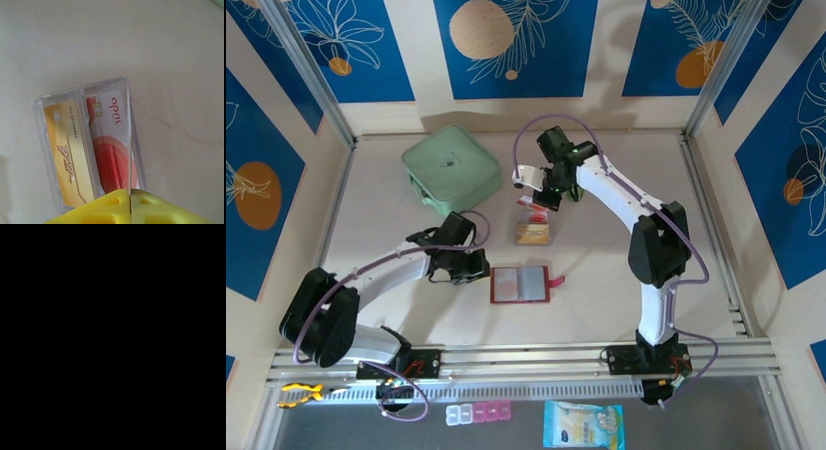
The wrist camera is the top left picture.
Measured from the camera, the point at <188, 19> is 8.8 in away.
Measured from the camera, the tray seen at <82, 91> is 6.6 in away.
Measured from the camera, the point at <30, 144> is 8.6 in away.
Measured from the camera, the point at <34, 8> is 8.7 in away.
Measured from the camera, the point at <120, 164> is 6.8 in away.
